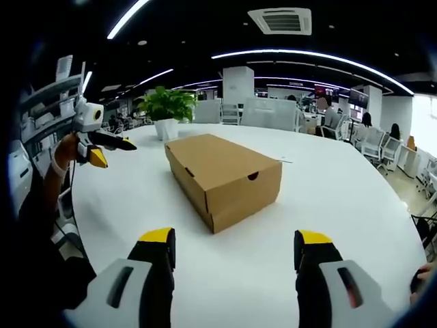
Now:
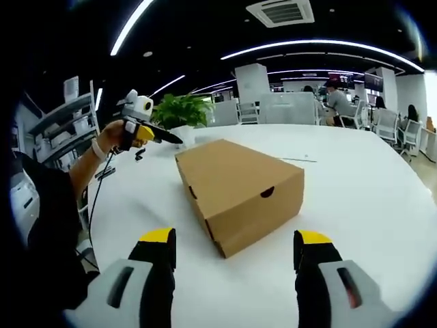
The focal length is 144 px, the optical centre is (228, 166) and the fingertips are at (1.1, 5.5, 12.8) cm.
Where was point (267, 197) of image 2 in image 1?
[253, 180]
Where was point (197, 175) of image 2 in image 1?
[190, 159]
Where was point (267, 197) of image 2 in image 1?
[252, 180]
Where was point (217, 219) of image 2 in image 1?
[213, 192]
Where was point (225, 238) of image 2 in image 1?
[217, 211]
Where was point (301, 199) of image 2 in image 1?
[278, 189]
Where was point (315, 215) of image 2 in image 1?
[291, 204]
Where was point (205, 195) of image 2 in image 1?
[201, 174]
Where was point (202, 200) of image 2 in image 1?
[199, 178]
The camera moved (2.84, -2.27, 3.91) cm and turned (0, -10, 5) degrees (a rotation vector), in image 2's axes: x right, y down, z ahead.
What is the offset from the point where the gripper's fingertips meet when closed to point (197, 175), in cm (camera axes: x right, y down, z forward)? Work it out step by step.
Match in image 1: (190, 159)
Lens distortion: small
Without the rotation = (190, 159) rotated by (0, 10, -5) degrees = (215, 161)
Shift in x = 215 - 197 = 18 px
Pixels from centre = 215 - 228 = -13 px
Depth = (focal length × move right - pixels from centre × move ahead) / shift = (144 × 2.84 - (-13) × 3.91) / 18 = (408.96 - (-50.83)) / 18 = 459.79 / 18 = 25.5 cm
Right of the camera = (x - centre x) × depth / focal length = (197 - 228) × 25.5 / 144 = -5.5 cm
Down from the camera = (y - centre y) × depth / focal length = (175 - 166) × 25.5 / 144 = 1.6 cm
From the fingertips = (right, down, depth) - fingertips = (-5.5, 1.6, 25.5) - (1.1, 5.5, 12.8) = (-6.6, -3.9, 12.7) cm
Between the fingers? no
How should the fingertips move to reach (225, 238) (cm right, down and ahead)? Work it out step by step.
Match in image 1: (217, 211)
Lens distortion: too large to triangulate
Depth by eye ≈ 16.4 cm
Right of the camera ≈ -0.4 cm
Down from the camera ≈ 8.9 cm
From the fingertips = (right, down, depth) - fingertips = (-0.4, 8.9, 16.4) - (1.1, 5.5, 12.8) = (-1.5, 3.4, 3.6) cm
Between the fingers? no
